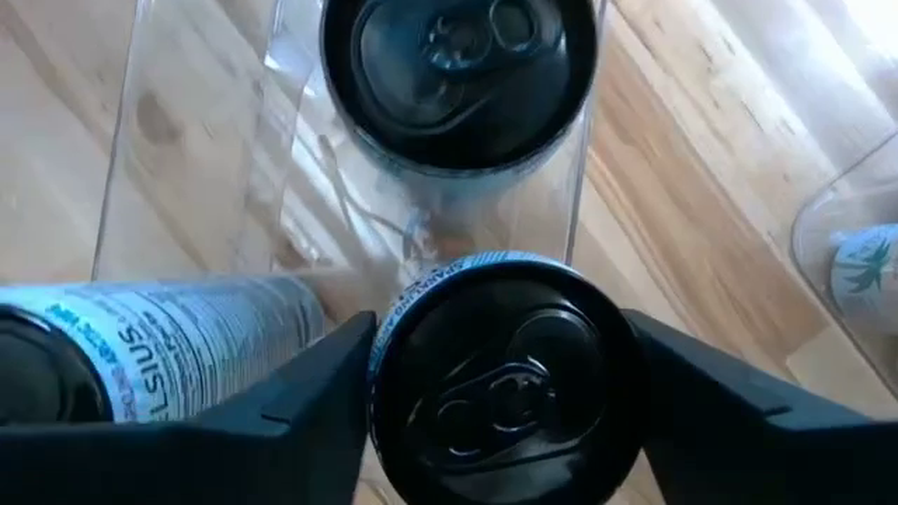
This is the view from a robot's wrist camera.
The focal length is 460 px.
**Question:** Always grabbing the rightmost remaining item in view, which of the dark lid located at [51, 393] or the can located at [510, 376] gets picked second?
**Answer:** the dark lid

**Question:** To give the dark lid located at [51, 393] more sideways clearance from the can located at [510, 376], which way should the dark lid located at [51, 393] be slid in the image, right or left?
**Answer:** left

